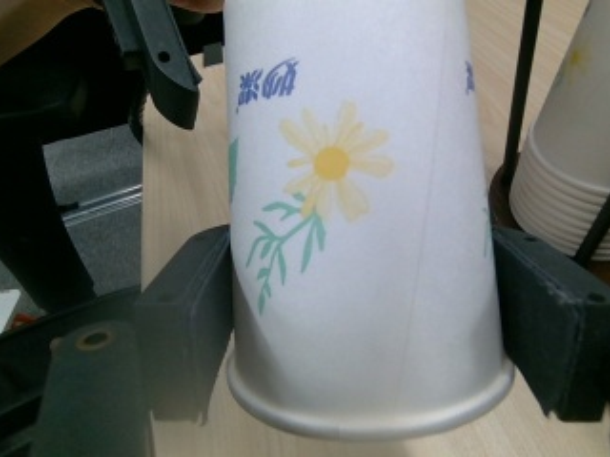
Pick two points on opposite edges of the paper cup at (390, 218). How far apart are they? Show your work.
True size ≈ 4.4 cm
Opposite edges: (232, 220), (489, 218)
Size in the image = sqrt((489 - 232)^2 + (220 - 218)^2) = 257 px
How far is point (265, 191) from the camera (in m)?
0.065
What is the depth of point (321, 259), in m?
0.062
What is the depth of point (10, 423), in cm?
26.3
